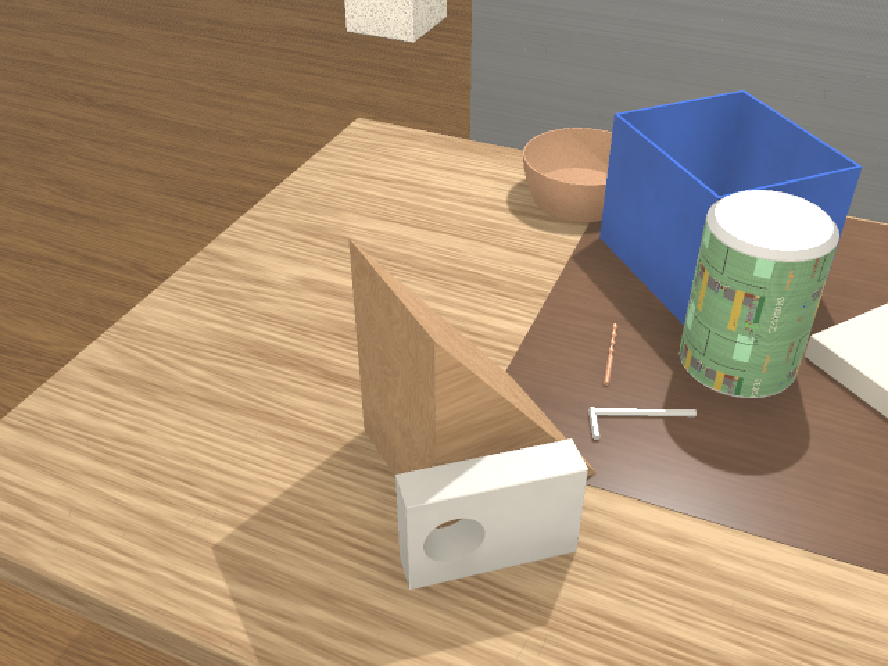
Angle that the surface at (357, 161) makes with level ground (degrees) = 0 degrees
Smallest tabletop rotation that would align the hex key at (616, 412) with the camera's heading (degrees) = 89 degrees
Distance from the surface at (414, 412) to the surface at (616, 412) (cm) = 15.7 centimetres
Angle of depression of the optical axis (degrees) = 39 degrees
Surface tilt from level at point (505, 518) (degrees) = 90 degrees
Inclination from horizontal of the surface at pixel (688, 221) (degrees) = 90 degrees
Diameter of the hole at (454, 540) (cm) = 3.1 centimetres
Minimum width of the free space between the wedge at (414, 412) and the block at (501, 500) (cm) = 0.5 centimetres
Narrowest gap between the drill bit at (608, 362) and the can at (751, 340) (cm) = 4.2 centimetres
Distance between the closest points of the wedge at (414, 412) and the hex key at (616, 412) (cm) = 1.3 centimetres
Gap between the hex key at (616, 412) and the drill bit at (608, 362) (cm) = 2.4 centimetres
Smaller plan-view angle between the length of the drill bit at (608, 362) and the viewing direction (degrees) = 14 degrees
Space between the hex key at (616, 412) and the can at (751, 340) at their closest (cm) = 2.2 centimetres
